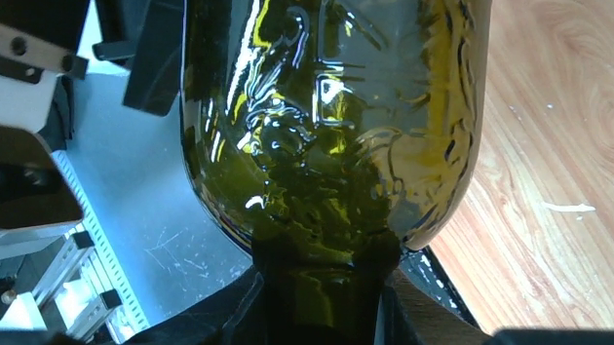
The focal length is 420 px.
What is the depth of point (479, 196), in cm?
33.3
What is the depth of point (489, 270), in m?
0.34
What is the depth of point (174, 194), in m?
0.54
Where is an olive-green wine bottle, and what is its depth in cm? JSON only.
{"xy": [335, 57], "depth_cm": 9.1}
